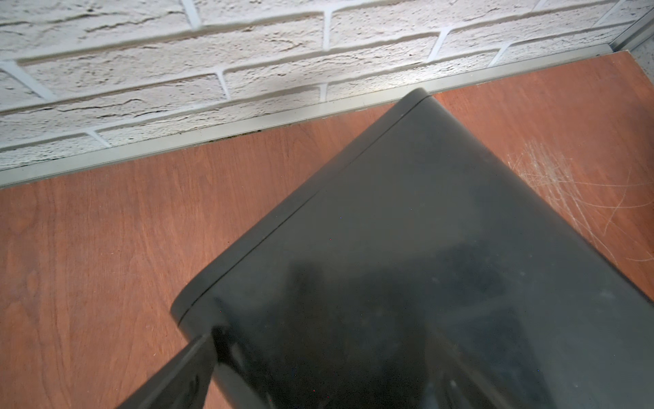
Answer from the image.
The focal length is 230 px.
Give the depth of pixel (346, 287) relative to the camera.
Answer:
about 105 millimetres
Distance between pixel (153, 385) and pixel (518, 145) please
Answer:
about 470 millimetres
Does the gap between the lens and pixel (269, 61) exceed 200 millimetres? Answer yes or no.
Answer:
yes
How far away from the viewer does pixel (406, 345) sit?
Answer:
about 98 millimetres
Give me the range from the camera to pixel (108, 17).
Answer:
about 202 millimetres
I'm wondering how far pixel (346, 287) is from pixel (269, 61).
Answer:
about 287 millimetres
Depth of pixel (153, 385) from the viewer?
Answer:
about 65 millimetres
